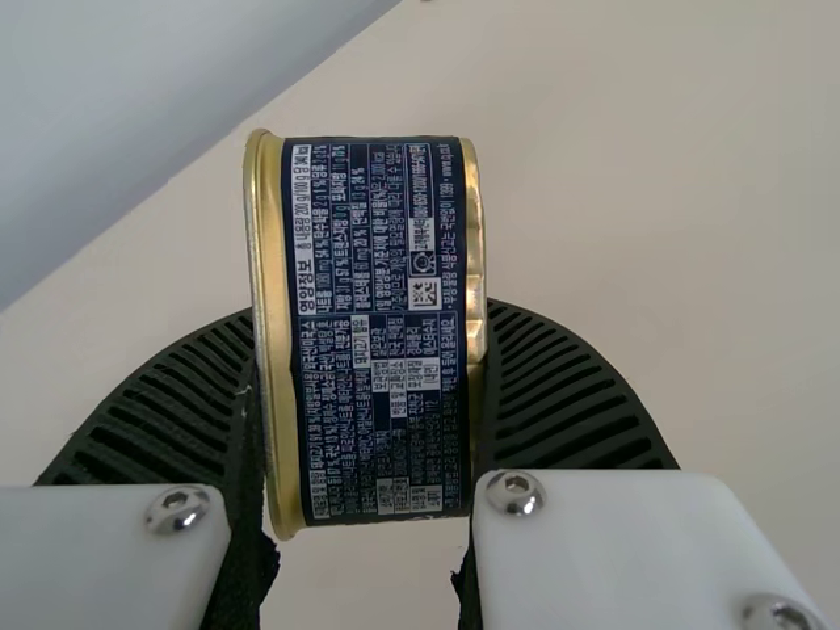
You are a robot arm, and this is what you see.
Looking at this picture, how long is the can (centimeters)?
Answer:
about 8.0 centimetres
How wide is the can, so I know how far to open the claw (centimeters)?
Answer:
about 4.7 centimetres
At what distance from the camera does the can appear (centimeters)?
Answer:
about 10.2 centimetres
